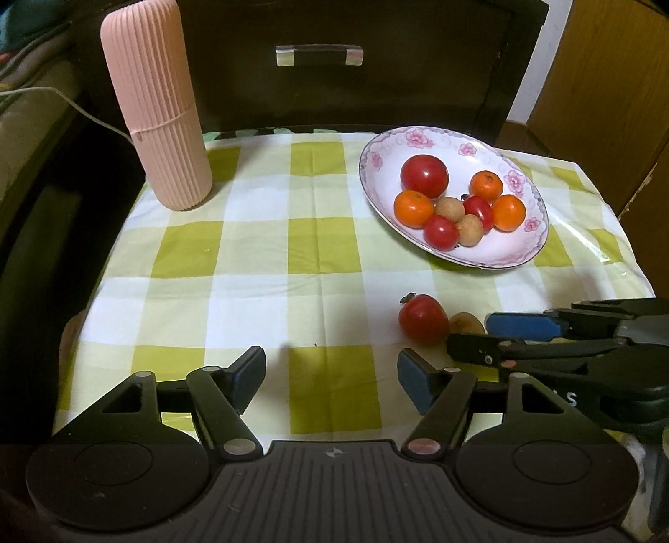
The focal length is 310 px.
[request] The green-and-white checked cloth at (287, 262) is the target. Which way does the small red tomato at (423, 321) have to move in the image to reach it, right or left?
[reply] Left
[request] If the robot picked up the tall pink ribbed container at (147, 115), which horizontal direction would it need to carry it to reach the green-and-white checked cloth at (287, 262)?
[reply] Right
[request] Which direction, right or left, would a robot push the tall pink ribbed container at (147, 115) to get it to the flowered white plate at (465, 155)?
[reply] Right
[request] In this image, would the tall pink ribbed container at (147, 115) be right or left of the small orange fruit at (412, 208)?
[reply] Left
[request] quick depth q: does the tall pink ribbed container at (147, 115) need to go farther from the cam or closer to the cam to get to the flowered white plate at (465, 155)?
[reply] Farther
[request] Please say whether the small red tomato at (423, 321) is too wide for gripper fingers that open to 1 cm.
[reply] Yes
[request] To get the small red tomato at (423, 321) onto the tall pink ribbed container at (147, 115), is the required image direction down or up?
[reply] Up
